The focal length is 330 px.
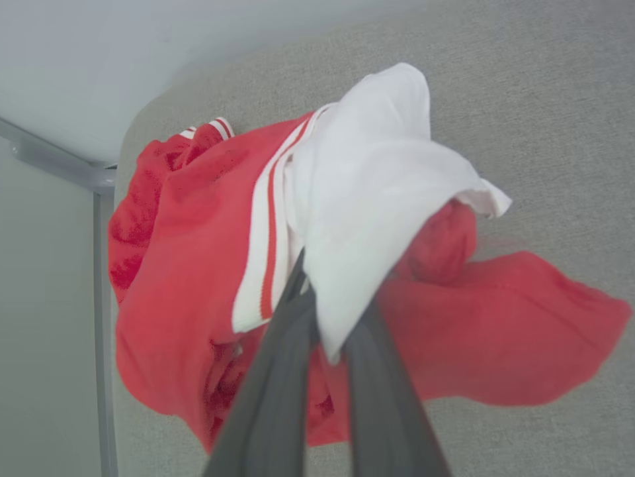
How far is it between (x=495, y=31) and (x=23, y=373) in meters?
0.737

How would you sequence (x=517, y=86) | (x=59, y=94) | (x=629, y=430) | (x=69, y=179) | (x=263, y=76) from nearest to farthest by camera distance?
(x=629, y=430) < (x=517, y=86) < (x=263, y=76) < (x=59, y=94) < (x=69, y=179)

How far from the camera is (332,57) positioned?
0.981 feet

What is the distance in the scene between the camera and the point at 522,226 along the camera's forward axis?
21.1 cm

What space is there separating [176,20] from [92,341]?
55.7 centimetres

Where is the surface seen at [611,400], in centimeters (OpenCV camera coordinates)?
(17.6, 9.8, 17.9)

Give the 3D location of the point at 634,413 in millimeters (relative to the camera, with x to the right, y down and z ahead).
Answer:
(189, 105, 175)

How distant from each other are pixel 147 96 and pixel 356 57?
0.413 meters

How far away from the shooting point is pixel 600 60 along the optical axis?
22.6cm

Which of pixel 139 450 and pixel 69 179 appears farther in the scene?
pixel 69 179

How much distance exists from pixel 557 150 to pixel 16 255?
2.365ft

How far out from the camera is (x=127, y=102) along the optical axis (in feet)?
1.809

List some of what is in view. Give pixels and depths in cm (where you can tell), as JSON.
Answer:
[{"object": "grey metal post", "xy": [96, 264], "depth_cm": 66.2}, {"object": "garment", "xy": [196, 252]}]

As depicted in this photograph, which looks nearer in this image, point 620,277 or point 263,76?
point 620,277

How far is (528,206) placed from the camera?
0.700 feet

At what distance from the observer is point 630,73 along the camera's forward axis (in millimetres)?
217

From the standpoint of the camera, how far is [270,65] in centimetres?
31.7

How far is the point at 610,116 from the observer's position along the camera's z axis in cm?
21.3
